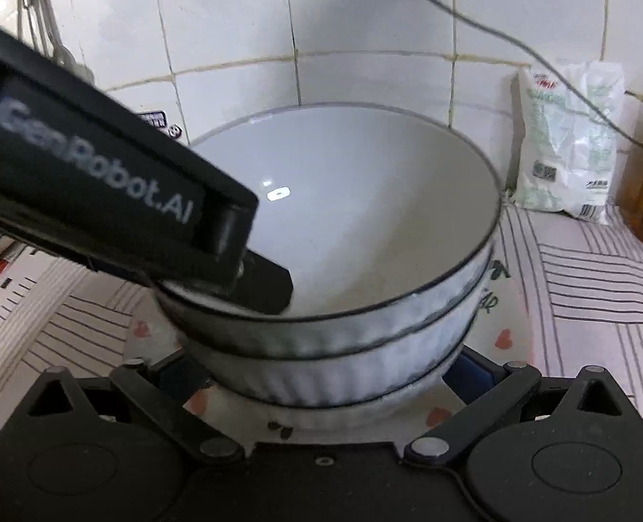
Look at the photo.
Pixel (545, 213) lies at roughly 11.5 inches from the camera.
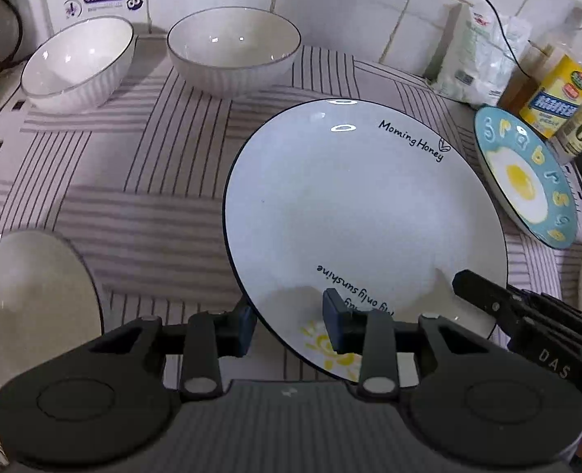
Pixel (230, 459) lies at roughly 1.6 inches from the camera.
